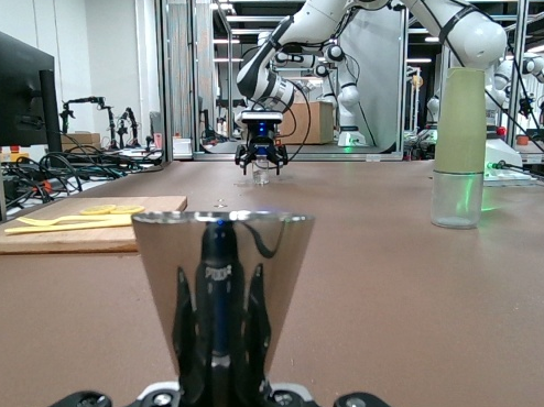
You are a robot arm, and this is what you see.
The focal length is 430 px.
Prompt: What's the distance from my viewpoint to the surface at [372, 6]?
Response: The camera is 108.3 cm from the surface at [372, 6].

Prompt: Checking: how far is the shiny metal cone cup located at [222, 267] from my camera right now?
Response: I'd say 9.9 cm.

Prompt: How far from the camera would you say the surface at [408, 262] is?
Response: 48.7 cm or so.

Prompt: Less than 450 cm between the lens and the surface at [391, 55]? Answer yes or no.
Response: yes

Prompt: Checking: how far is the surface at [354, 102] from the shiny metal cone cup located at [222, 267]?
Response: Best guess: 303.8 cm.

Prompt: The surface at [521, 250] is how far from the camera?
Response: 53.0 cm or so.

